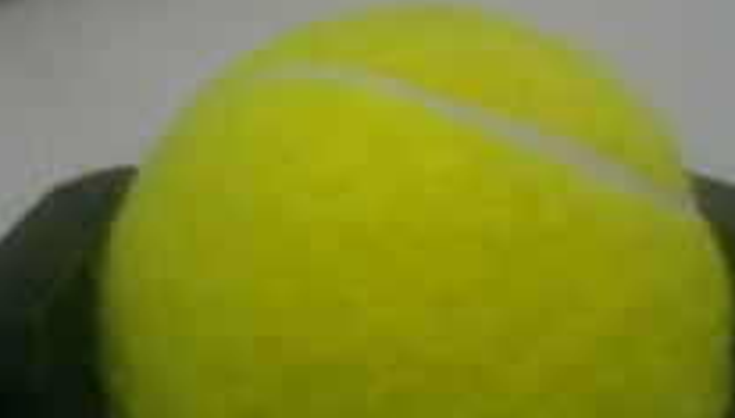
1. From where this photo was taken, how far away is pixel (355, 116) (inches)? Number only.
2.6
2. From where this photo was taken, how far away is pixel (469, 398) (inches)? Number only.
2.5
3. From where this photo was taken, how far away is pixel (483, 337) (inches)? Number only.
2.5
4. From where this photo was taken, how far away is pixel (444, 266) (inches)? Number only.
2.5
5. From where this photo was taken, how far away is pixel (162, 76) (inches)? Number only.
8.9
